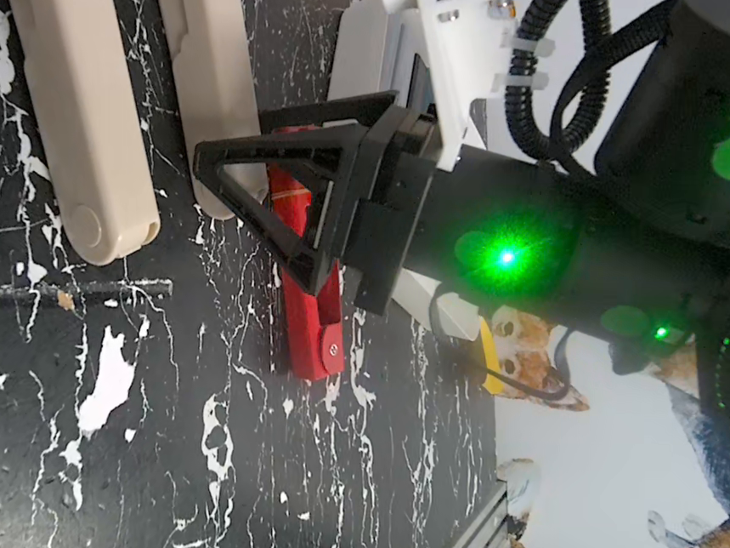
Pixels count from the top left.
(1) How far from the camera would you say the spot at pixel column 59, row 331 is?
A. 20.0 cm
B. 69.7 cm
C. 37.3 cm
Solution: A. 20.0 cm
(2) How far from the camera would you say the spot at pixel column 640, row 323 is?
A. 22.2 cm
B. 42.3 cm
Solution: A. 22.2 cm
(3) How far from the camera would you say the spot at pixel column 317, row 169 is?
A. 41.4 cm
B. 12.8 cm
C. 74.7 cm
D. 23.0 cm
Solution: D. 23.0 cm
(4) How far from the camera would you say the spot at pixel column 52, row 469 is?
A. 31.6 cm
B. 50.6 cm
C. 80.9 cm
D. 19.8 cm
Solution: D. 19.8 cm
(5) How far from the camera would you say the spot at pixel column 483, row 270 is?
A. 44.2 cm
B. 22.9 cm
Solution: B. 22.9 cm
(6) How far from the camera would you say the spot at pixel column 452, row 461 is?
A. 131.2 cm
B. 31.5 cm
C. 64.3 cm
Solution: C. 64.3 cm
